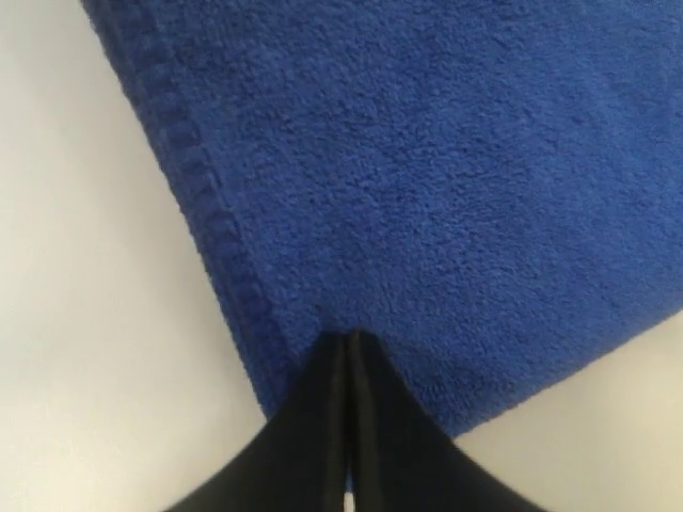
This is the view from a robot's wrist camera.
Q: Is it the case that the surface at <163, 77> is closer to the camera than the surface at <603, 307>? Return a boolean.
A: True
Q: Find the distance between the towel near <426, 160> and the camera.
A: 12.7cm
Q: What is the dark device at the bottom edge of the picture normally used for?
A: Gripping and picking up objects
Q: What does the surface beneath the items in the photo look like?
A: It is a plain, smooth, off-white surface.
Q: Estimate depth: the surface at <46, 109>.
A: 10.4cm
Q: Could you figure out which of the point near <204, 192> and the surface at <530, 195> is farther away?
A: The surface at <530, 195>
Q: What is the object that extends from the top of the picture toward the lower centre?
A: It is a blue cloth with a fuzzy texture, resembling a towel.
